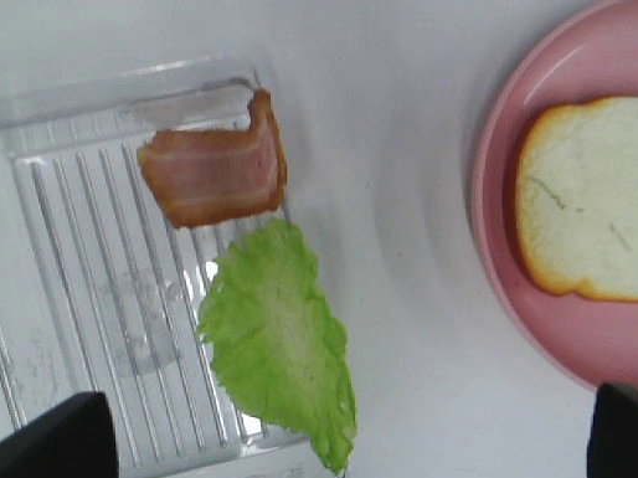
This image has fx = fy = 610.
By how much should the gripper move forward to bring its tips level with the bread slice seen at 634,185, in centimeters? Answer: Roughly 18.9 centimeters ahead of the tips.
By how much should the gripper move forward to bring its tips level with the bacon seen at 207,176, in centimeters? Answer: Roughly 19.5 centimeters ahead of the tips.
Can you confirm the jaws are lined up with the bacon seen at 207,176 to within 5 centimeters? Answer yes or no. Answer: no
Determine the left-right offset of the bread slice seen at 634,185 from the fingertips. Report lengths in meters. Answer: Around 0.139 meters right.
